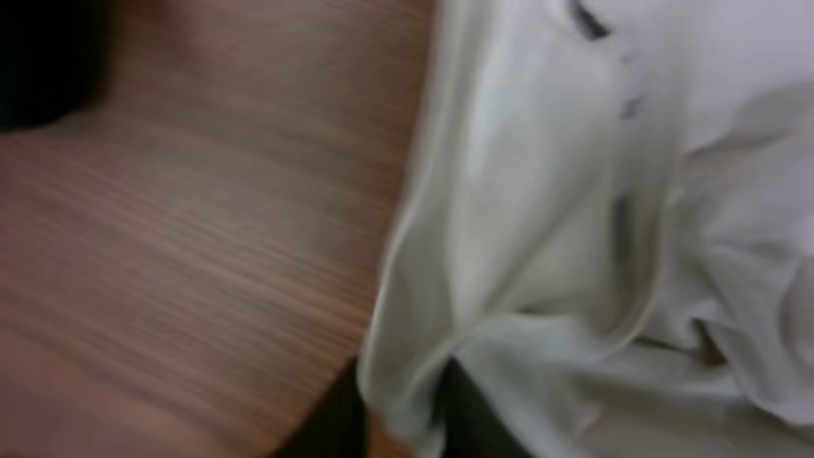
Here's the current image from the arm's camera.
The white cloth at pixel (600, 262) sideways from the fingers: how far? Give it in millimeters. No need to be exact.
76 millimetres right
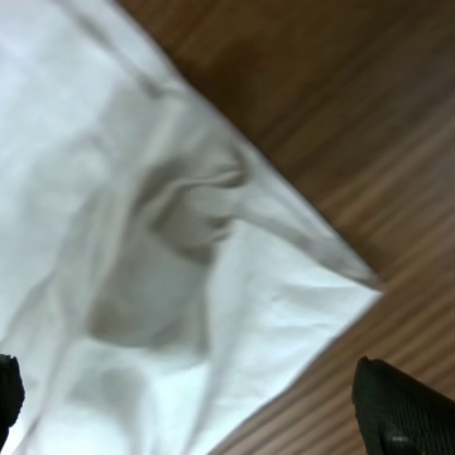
The white cloth at pixel (43, 219) sideways from the fingers: how far? Give it in millimeters. No need to be exact.
60 millimetres left
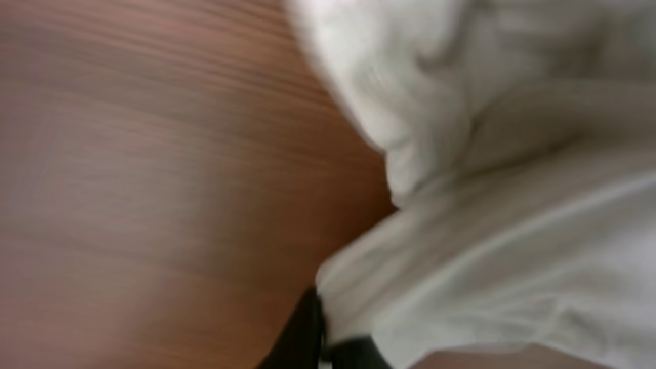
The white cloth at pixel (495, 90) sideways from the fingers: how far? Give it in millimeters. No need to be exact.
51 millimetres right
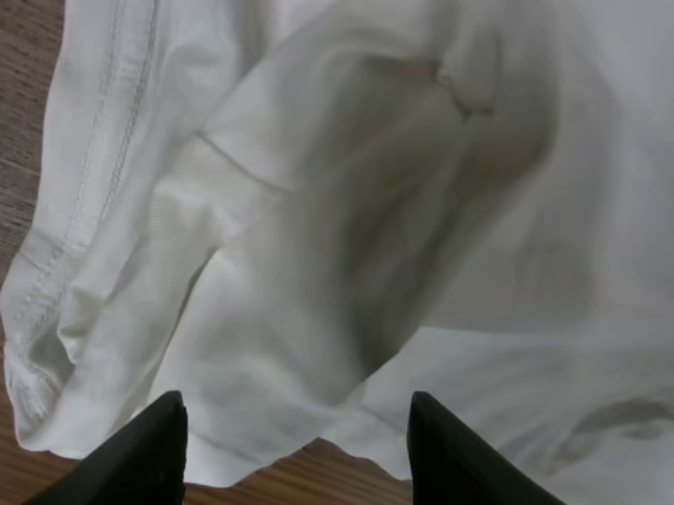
The white cloth at pixel (379, 205) sideways from the fingers: how far? Give it in millimeters. No need to be exact.
23 millimetres right
